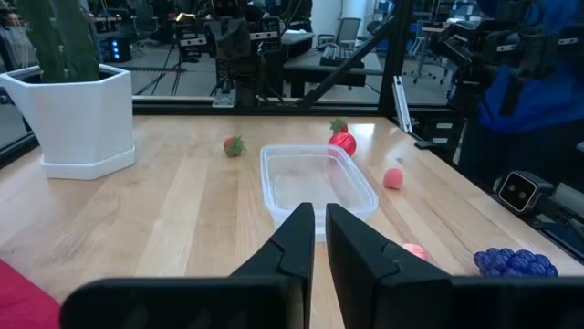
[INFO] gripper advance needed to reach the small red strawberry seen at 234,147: 38 cm.
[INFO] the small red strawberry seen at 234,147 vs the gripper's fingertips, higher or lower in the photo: Higher.
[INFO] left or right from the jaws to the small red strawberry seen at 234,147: Left.
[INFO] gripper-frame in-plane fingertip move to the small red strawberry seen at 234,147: Left: 11 cm and down: 8 cm.
